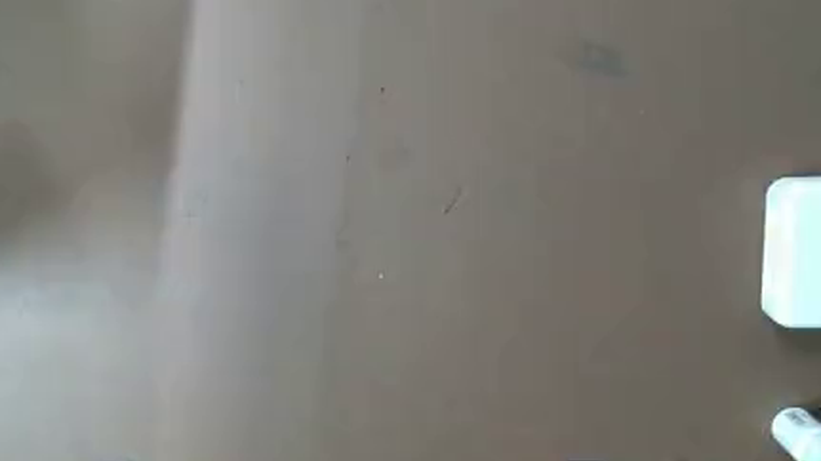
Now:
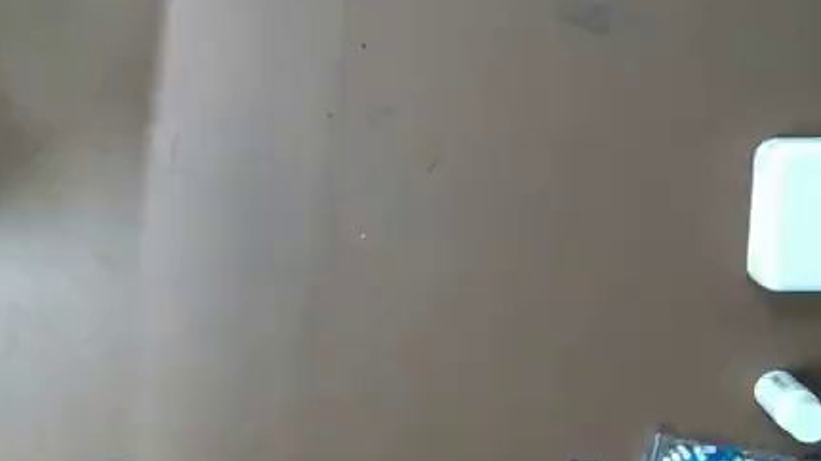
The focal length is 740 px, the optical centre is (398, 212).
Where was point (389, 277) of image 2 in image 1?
[407, 317]
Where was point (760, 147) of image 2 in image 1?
[772, 186]
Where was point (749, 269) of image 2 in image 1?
[763, 306]
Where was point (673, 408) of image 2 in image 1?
[690, 444]
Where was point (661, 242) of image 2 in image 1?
[676, 281]
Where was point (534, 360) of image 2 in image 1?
[551, 399]
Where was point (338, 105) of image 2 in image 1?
[356, 148]
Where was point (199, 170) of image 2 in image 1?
[218, 212]
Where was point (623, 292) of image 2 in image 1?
[639, 330]
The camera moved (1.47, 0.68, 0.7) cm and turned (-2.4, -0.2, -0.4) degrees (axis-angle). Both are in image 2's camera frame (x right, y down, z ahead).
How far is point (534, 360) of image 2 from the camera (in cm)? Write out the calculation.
Same point in image 1: (551, 399)
Lens distortion: small
Without the rotation = (551, 399) rotated by (2.4, 0.2, 0.4) degrees = (551, 368)
Shift in x = 551 − 534 = 17 px
Pixels from centre = 551 − 398 = 153 px
Depth = (focal length × move right − pixels from centre × move ahead) / shift = (740 × 1.47 − 153 × 0.7) / 17 = (1087.8 − 107.1) / 17 = 980.7 / 17 = 57.7 cm
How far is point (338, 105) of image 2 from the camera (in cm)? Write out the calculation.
Same point in image 1: (356, 148)
Lens distortion: small
Without the rotation = (356, 148) rotated by (2.4, 0.2, 0.4) degrees = (359, 116)
Shift in x = 359 − 338 = 21 px
Pixels from centre = 359 − 398 = -39 px
Depth = (focal length × move right − pixels from centre × move ahead) / shift = (740 × 1.47 − (-39) × 0.7) / 21 = (1087.8 − (-27.3)) / 21 = 1115.1 / 21 = 53.1 cm
